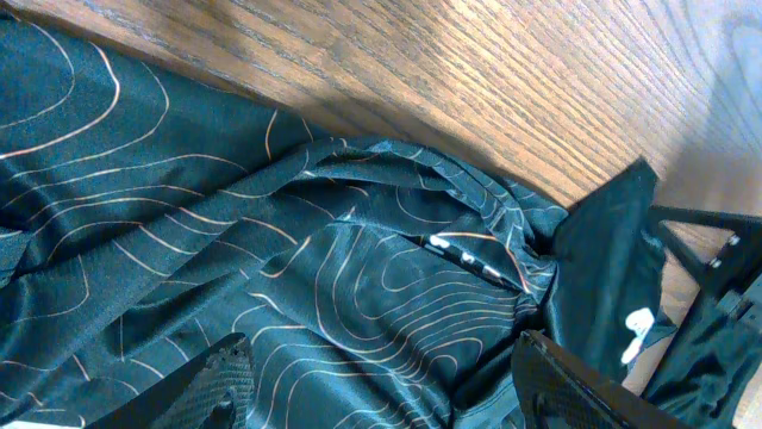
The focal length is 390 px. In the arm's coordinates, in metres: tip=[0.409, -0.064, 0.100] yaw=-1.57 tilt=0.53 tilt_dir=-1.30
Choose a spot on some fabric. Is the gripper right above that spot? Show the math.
Fabric: at (207, 222)
Where the gripper would land: (278, 230)
Gap right in the image: about -0.029 m
Gap up in the image: about 0.008 m
Image right, in the arm's axes = (cos(yaw), sin(yaw)) = (cos(-1.57), sin(-1.57)) = (0.001, -1.000)
Image up, in the arm's axes = (-sin(yaw), cos(yaw)) = (1.000, 0.001)
Move = gap right * image right + gap up * image up = -0.029 * (0.001, -1.000) + 0.008 * (1.000, 0.001) = (0.008, 0.029) m
New position = tip + move = (0.409, -0.064) + (0.008, 0.029) = (0.417, -0.035) m
Length of the move = sqrt(0.008^2 + 0.029^2) = 0.030 m
Lined up (within 0.02 m)? 0.030 >= 0.02, so no
